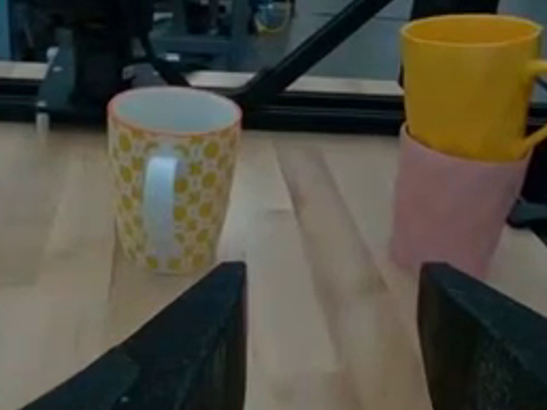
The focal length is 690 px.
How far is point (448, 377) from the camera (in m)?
0.093
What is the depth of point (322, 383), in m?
0.389
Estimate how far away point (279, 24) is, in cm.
413.1
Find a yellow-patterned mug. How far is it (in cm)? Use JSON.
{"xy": [184, 164], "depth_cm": 41.7}
